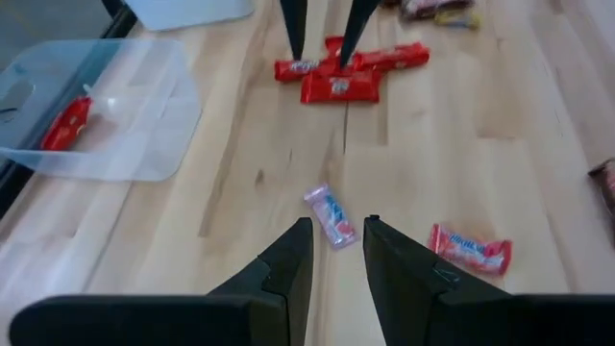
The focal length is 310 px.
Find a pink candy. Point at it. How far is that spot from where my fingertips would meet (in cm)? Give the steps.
Where the fingertips would meet: pixel (339, 230), depth ≈ 11.0 cm
Pink candy: pixel (330, 216), depth ≈ 27.9 cm
Ahead = object depth − fingertip depth = 27.9 − 11.0 = 16.9 cm
Right of the fingertips ≈ 0.8 cm
Down from the fingertips ≈ 1.7 cm
Total distance = √(ahead² + right² + down²) = √(16.9² + 0.8² + 1.7²) = 17.0 cm
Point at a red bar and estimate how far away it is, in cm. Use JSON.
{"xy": [67, 123], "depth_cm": 36.5}
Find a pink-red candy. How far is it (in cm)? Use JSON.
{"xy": [471, 252], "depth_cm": 24.1}
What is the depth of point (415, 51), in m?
0.365
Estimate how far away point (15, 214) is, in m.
0.331
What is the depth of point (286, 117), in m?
0.357
